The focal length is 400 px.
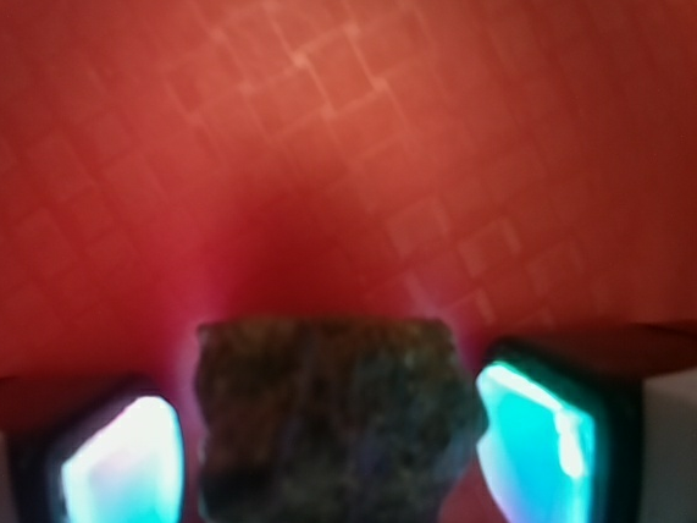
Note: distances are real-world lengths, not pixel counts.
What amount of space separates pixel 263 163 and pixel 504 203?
0.162 feet

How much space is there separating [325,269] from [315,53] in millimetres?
40

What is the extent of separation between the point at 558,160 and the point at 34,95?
0.335 feet

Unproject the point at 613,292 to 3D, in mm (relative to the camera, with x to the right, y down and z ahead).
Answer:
(60, 7, 91)

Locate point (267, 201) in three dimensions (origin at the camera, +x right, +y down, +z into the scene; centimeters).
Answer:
(-1.5, -1.1, 7.6)

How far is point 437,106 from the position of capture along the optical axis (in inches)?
3.07

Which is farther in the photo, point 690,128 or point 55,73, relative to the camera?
point 690,128

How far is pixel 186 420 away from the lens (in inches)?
2.87

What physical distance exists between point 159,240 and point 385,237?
4.3cm

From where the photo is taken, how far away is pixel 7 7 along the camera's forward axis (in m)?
0.061

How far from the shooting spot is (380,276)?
82 millimetres

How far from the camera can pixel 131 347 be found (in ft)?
0.243

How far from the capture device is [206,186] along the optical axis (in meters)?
0.073

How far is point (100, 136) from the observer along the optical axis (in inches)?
2.69

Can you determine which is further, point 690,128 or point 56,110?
point 690,128

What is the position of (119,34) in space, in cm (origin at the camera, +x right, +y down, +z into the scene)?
(-4.0, -4.0, 6.6)

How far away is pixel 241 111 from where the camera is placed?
0.072m

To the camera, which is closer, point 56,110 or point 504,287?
point 56,110

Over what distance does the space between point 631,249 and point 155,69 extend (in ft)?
0.347

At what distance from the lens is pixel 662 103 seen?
0.282 feet

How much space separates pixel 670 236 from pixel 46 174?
0.435 ft
